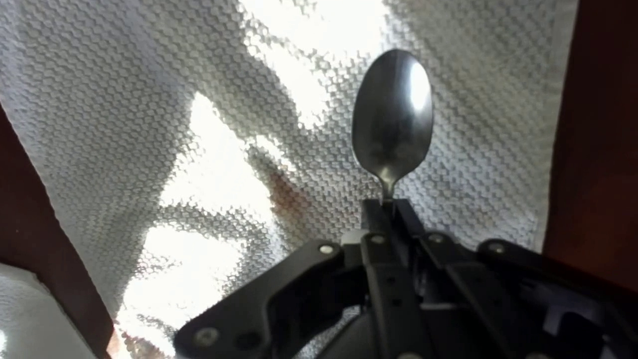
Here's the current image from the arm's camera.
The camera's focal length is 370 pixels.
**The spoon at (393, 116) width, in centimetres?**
Approx. 3.4 centimetres

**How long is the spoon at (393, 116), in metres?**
Approx. 0.065 metres

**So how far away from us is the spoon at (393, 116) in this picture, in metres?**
Approx. 0.154 metres

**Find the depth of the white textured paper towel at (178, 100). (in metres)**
Approx. 0.193 metres

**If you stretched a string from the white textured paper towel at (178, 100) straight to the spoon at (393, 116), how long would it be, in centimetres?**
Approx. 11.4 centimetres

